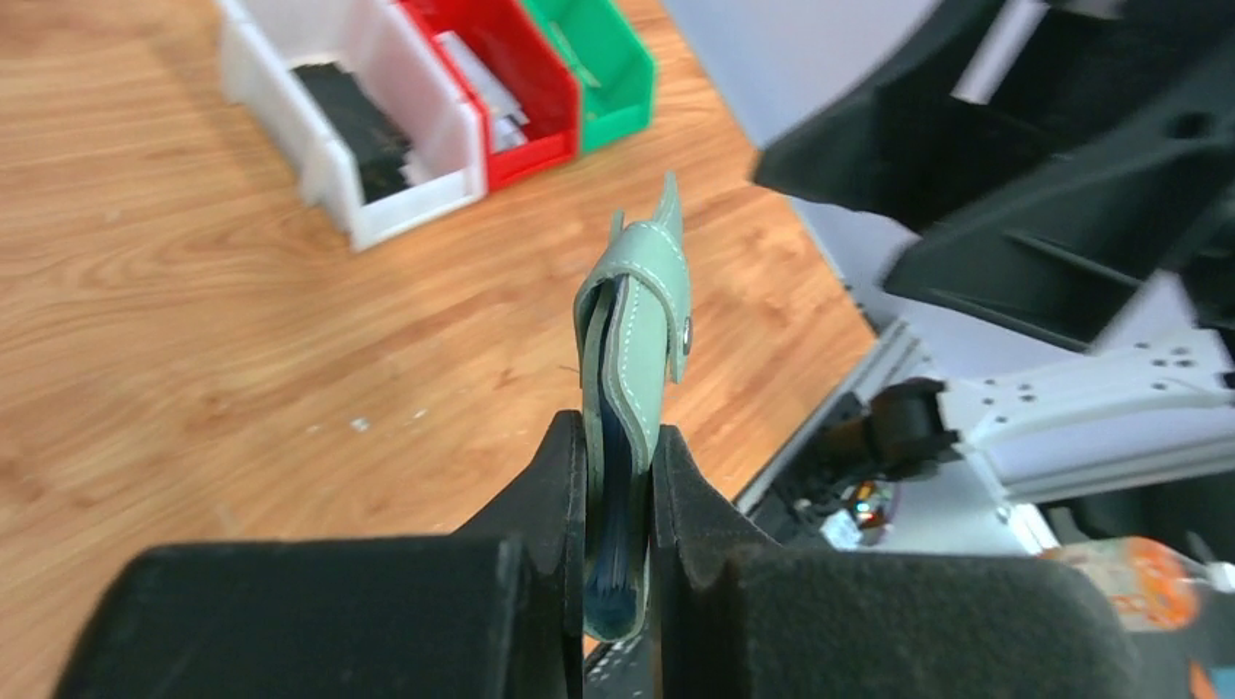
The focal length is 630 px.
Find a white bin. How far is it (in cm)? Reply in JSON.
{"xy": [434, 112], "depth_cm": 47.9}
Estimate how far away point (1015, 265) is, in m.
0.170
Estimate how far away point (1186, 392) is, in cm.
45.8
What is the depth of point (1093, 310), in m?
0.184
